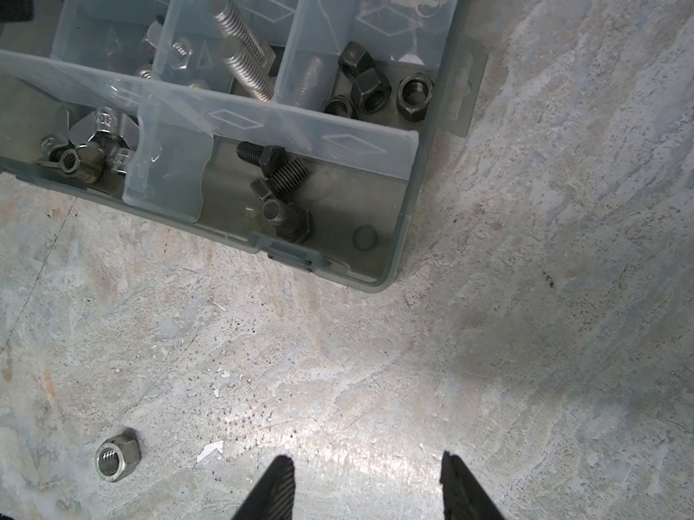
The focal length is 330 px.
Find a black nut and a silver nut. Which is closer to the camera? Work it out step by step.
Black nut: pixel (372, 89), depth ≈ 18.4 cm
Silver nut: pixel (120, 453), depth ≈ 21.4 cm
Comparison: 18.4 < 21.4
Closer: black nut
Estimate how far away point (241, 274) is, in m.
0.22
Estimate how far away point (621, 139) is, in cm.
17.7
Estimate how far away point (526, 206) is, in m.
0.18
